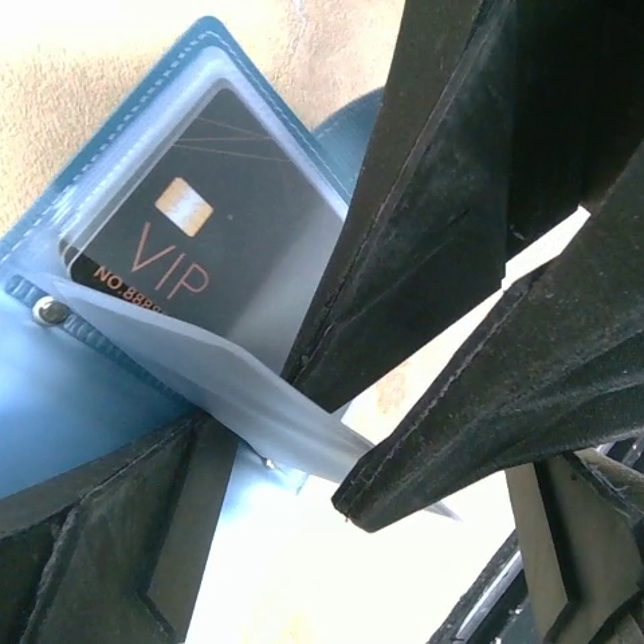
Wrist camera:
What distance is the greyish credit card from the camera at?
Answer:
13.7 centimeters
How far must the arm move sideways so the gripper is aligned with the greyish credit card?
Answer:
left by 4.2 centimeters
